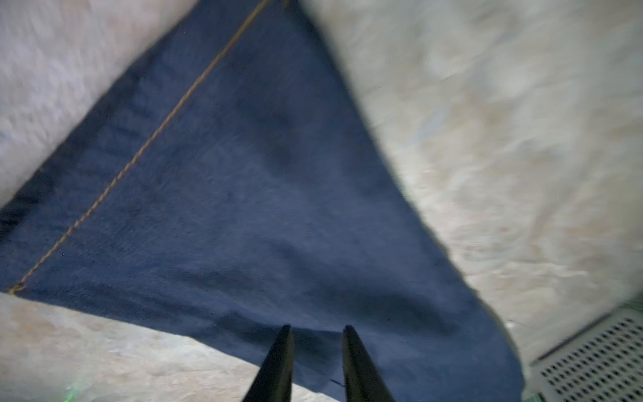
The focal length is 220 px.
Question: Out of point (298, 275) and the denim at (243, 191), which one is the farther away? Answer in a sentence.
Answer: I'd go with point (298, 275).

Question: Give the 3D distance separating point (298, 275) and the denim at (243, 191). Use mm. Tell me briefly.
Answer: Around 75 mm.

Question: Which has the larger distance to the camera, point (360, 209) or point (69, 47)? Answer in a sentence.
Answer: Point (360, 209) is the farther one.

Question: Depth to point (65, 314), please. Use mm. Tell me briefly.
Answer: About 136 mm from the camera.

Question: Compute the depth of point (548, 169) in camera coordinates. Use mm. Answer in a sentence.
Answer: That's 182 mm.

